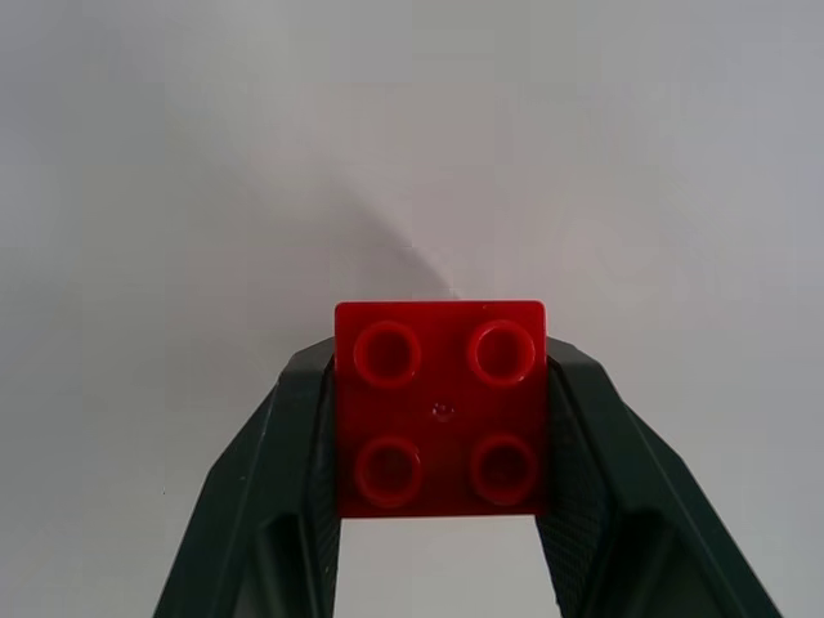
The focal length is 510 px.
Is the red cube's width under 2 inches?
yes
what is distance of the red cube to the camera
3.0 inches
